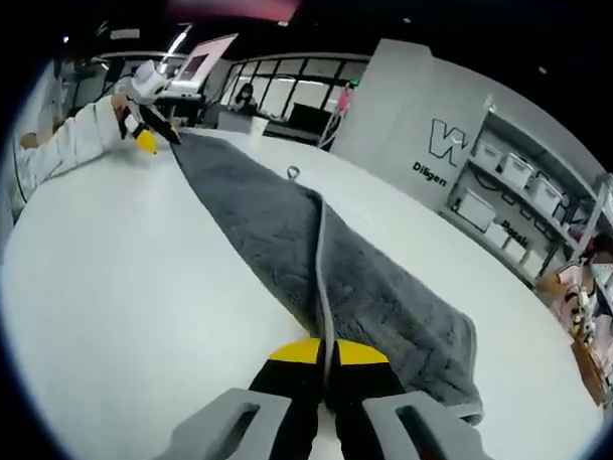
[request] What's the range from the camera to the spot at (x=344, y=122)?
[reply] Somewhere near 2.679 m.
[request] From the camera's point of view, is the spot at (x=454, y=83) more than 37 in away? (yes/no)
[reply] yes
